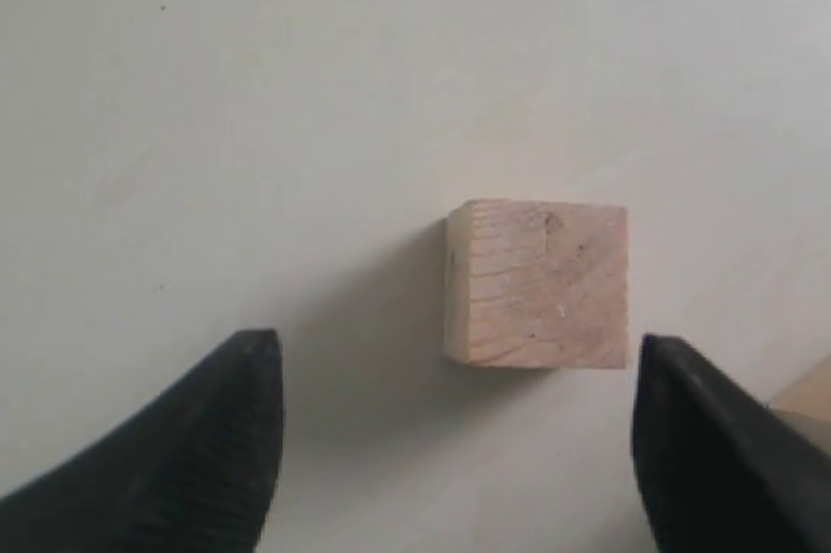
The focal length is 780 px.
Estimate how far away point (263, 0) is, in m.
0.220
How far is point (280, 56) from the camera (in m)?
0.218
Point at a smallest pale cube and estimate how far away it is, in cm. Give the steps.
Pixel: (537, 269)
Endpoints: (447, 283), (627, 283)
Size in pixels = 627 − 447 = 180 px
Actual size ≈ 4.5 cm
Distance = focal length × actual size / size in pixels = 780 × 4.5 / 180 = 19.5 cm
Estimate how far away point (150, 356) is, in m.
0.200
